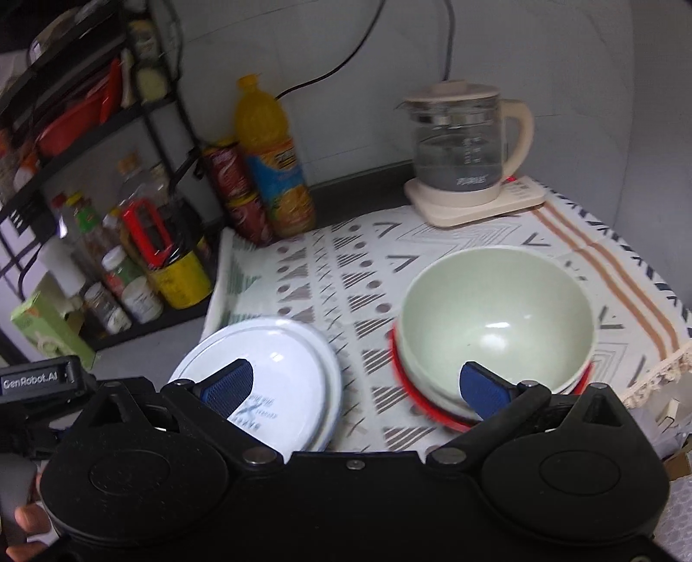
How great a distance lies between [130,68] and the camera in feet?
0.809

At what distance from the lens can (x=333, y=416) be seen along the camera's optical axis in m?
0.243

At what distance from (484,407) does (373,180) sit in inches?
20.56

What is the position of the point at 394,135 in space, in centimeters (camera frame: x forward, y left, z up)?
(54.7, -7.3, 27.7)

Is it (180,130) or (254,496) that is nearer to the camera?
(254,496)

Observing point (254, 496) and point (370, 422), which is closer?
point (254, 496)

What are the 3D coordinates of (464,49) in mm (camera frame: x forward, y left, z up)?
(450, -202, 437)

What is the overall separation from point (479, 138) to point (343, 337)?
0.315m

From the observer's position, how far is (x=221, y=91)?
42.3cm

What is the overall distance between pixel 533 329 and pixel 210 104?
0.551 m

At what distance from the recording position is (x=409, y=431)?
0.851 feet

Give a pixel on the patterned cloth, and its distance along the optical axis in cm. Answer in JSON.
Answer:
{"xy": [346, 276], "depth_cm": 43.1}

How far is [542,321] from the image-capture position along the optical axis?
9.49 inches

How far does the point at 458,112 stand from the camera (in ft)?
1.187

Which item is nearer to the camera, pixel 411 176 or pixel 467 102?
pixel 467 102

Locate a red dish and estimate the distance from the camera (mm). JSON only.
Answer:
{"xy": [418, 400], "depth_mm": 203}

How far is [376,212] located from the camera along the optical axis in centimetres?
52.3

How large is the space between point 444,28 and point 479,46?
8.1 centimetres

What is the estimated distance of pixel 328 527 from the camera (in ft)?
0.129

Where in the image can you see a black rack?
[87, 143]
